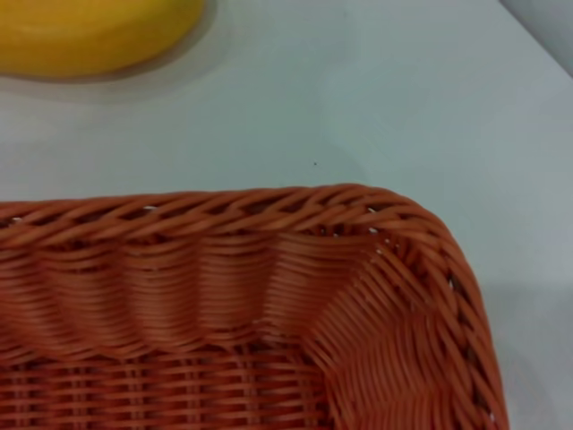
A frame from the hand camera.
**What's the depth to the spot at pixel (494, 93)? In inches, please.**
11.0 in

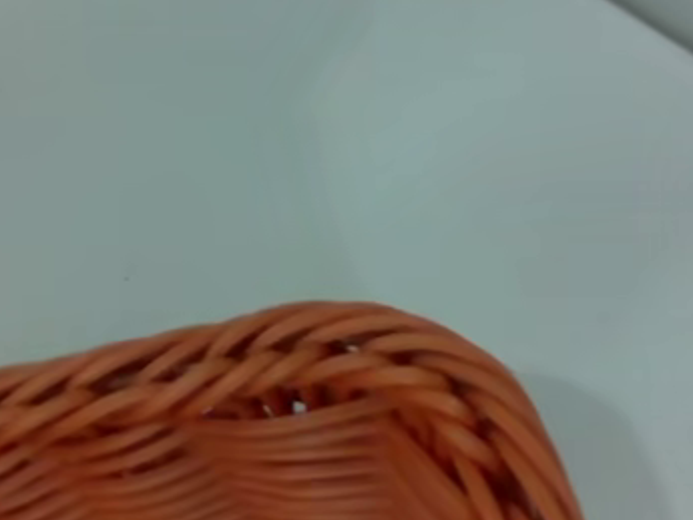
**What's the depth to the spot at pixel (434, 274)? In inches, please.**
12.7 in

